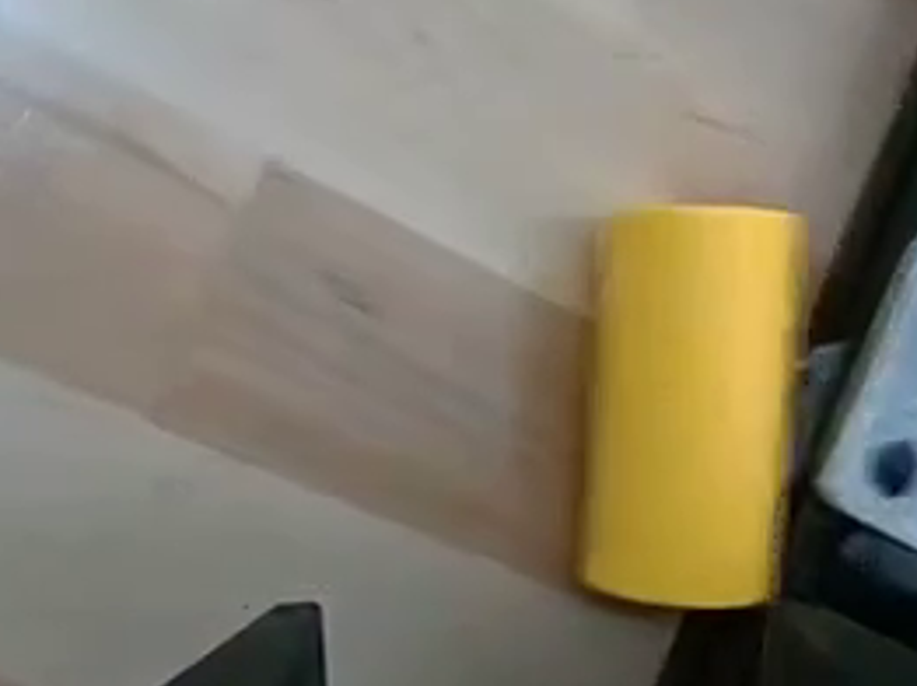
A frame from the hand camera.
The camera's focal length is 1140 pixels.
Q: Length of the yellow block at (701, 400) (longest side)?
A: 6.1 cm
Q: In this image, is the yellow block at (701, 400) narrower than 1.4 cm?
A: no
